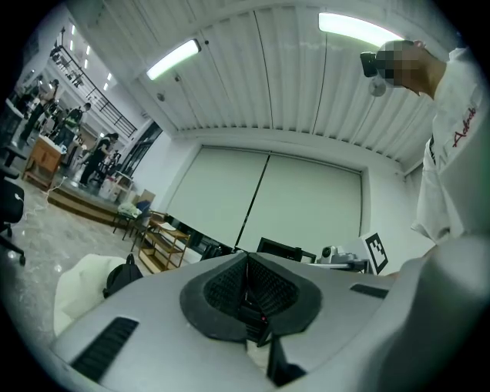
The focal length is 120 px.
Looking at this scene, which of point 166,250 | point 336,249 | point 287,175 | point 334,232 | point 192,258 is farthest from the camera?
point 287,175

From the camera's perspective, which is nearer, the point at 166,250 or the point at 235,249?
the point at 166,250

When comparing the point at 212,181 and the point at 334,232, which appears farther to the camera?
the point at 212,181

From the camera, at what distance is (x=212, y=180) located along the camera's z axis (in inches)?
88.51

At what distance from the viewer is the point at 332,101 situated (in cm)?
108.8

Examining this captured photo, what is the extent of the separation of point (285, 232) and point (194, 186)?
1943 mm

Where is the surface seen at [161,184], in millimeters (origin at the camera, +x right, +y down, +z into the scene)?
(-1936, -263, 2367)

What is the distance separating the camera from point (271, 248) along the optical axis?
1.050m

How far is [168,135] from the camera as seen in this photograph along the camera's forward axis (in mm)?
2927

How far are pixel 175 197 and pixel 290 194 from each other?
7.567ft

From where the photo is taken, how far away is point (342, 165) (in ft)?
5.461

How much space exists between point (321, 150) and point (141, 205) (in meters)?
3.563

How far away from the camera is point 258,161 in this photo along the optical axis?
7.110 feet

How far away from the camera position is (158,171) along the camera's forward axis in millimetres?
2609

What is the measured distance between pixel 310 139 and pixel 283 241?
1764 millimetres

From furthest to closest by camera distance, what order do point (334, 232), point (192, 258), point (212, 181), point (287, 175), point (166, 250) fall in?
point (212, 181), point (287, 175), point (192, 258), point (334, 232), point (166, 250)

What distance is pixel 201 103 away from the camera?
188.9 centimetres

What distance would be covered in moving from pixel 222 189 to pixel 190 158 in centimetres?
128.1

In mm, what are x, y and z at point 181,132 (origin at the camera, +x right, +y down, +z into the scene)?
(-1845, -1846, 2881)

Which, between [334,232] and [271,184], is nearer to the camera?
[334,232]

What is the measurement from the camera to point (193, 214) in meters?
2.066

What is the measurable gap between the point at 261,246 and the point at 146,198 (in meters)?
2.855

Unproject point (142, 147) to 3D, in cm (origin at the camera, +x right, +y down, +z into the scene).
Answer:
(-498.9, -235.0, 437.6)
